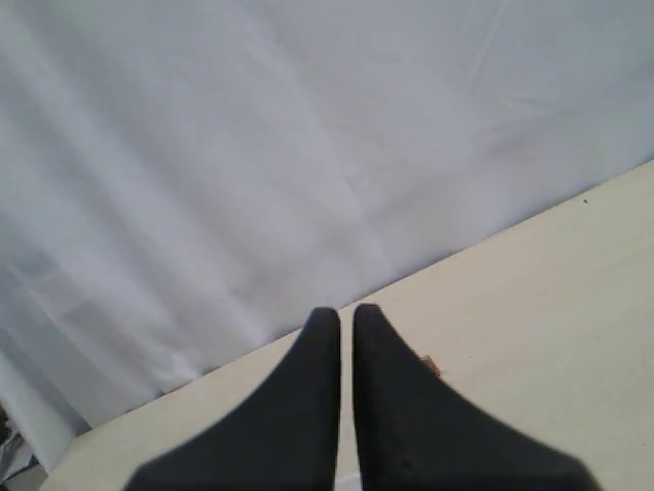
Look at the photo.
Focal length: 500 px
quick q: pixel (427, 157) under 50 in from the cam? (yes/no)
yes

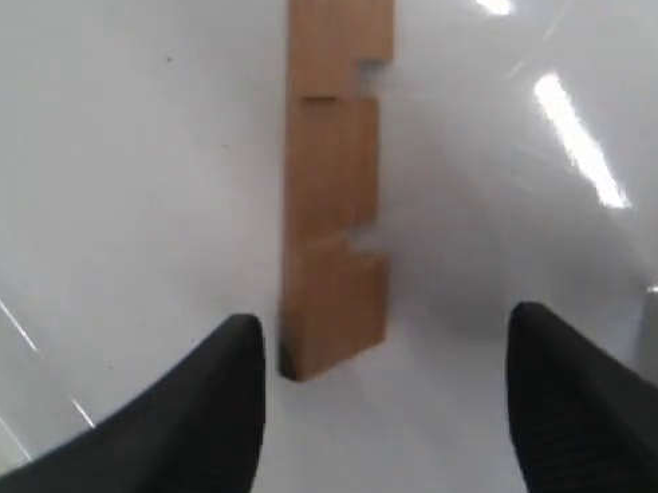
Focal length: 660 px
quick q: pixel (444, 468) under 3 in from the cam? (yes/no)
no

